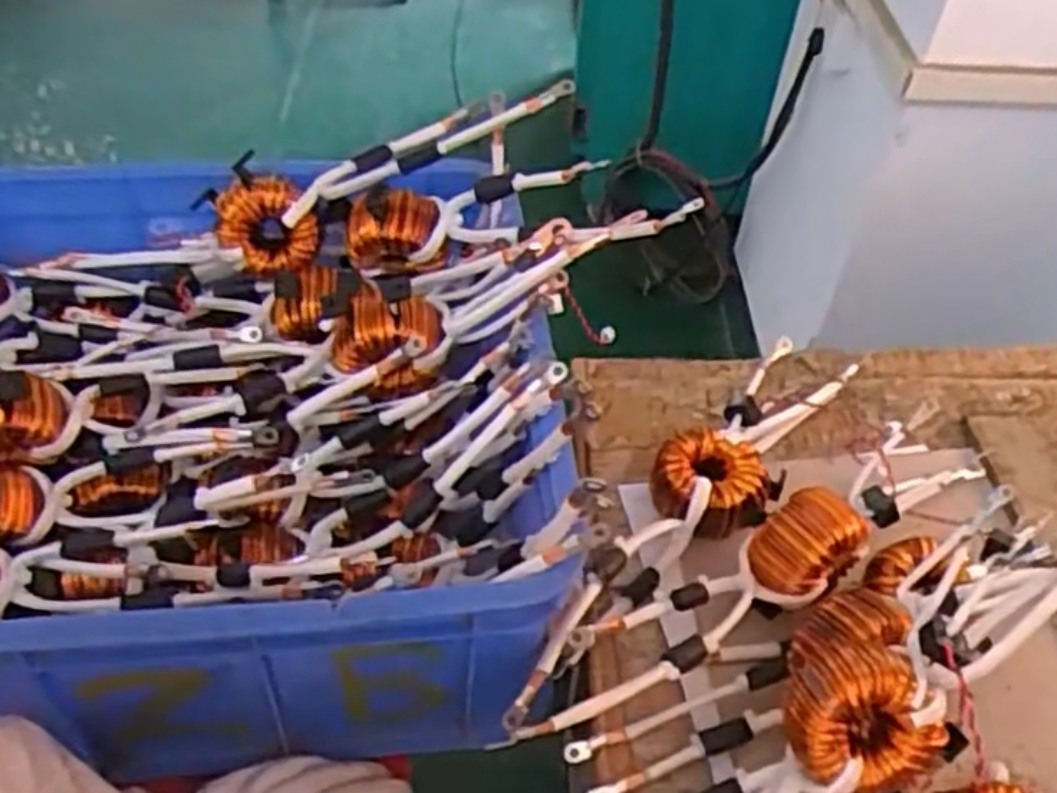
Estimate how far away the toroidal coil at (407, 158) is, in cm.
75.0
